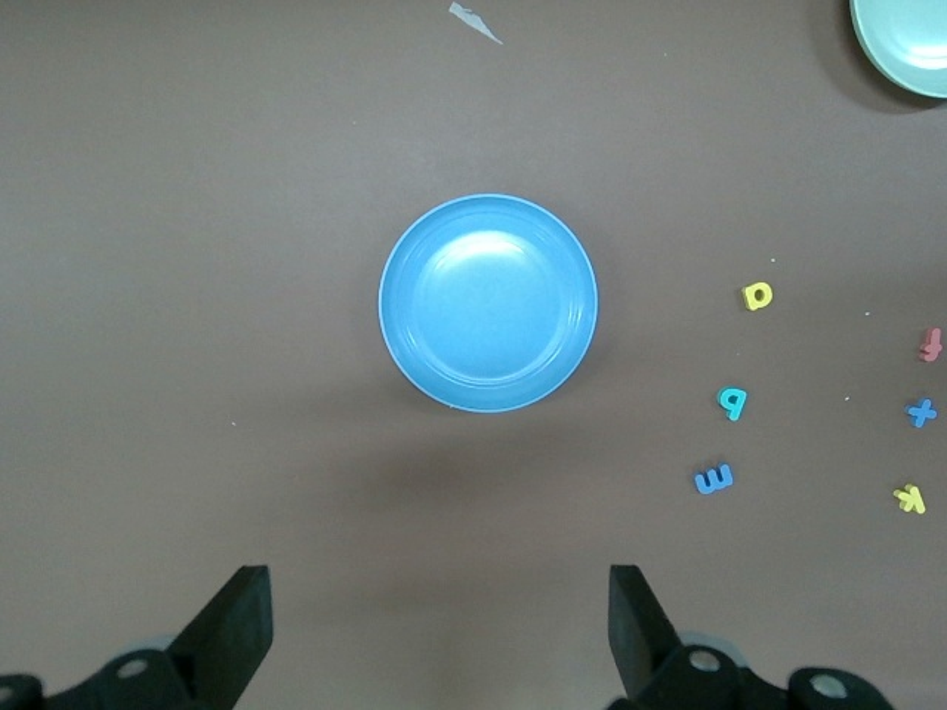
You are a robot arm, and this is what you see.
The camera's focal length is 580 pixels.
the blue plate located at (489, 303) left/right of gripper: right
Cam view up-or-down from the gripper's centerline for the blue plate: up
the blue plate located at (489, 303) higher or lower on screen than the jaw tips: higher
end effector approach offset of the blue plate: 380 millimeters
